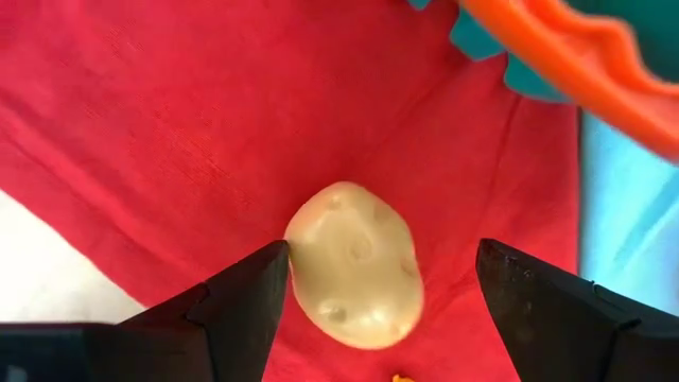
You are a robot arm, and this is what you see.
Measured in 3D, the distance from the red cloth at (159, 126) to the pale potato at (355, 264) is three inches.
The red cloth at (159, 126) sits five inches from the camera.
